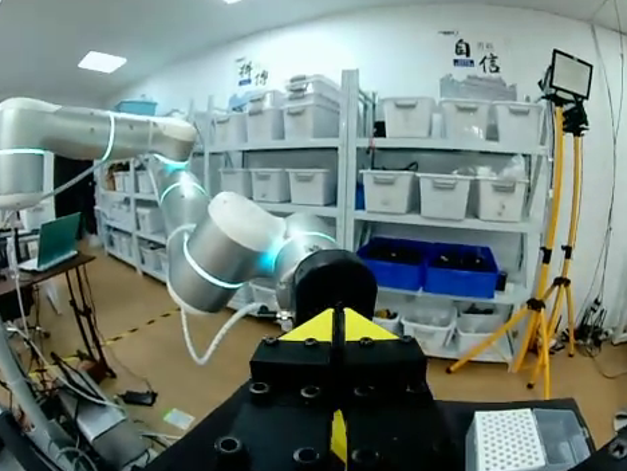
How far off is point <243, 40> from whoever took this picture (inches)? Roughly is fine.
Around 94 inches.
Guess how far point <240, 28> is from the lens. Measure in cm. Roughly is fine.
I'd estimate 223 centimeters.
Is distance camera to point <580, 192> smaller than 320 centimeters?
Yes
